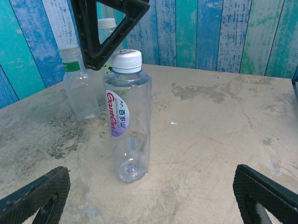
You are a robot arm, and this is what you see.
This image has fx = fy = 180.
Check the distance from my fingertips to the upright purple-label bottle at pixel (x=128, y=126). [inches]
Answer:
4.9
